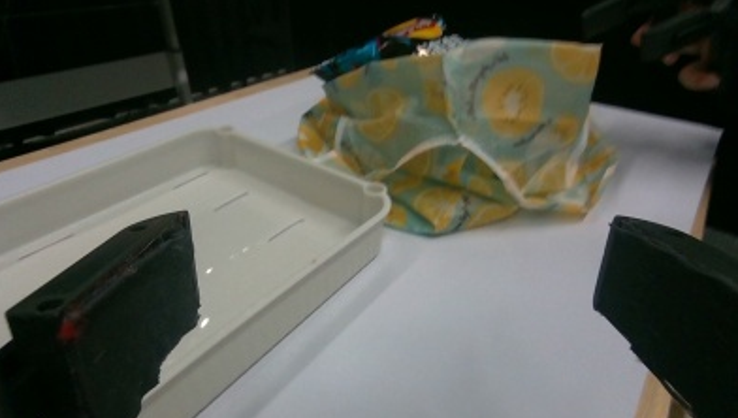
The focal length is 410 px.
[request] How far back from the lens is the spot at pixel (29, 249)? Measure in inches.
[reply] about 10.7in
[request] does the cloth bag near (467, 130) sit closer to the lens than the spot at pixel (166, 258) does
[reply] no
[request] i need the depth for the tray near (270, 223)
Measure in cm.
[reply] about 31.2cm
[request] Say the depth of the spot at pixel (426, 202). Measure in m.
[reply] about 0.321m
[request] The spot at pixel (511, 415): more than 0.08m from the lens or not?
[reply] yes
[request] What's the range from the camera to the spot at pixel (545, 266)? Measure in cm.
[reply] about 28.6cm
